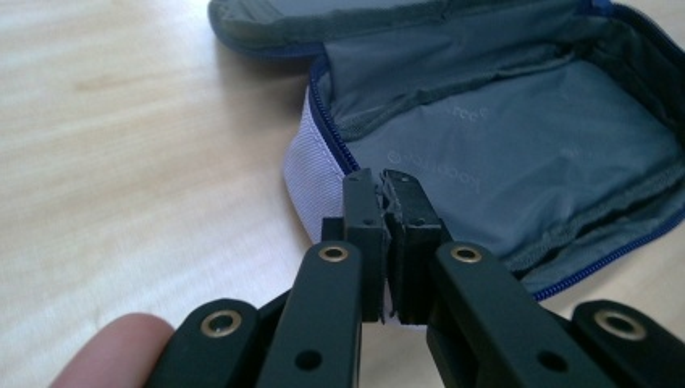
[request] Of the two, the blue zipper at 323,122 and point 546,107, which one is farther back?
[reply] point 546,107
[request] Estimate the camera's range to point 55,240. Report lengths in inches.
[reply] ~5.2 in
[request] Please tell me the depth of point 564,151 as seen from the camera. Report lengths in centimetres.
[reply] ~18.0 cm
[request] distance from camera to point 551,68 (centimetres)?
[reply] ~20.7 cm
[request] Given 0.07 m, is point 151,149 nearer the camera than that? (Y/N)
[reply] N
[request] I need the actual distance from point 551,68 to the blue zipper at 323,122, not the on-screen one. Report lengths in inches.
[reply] ~6.7 in
